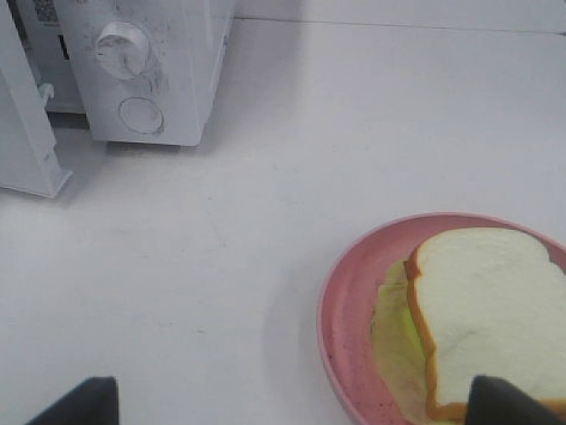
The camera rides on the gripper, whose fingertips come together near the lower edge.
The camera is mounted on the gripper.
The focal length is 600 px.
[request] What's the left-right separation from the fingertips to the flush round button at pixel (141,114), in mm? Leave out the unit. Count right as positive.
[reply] -116
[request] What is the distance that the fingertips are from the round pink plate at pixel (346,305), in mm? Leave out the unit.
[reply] 303
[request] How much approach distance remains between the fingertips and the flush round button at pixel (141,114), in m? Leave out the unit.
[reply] 0.406
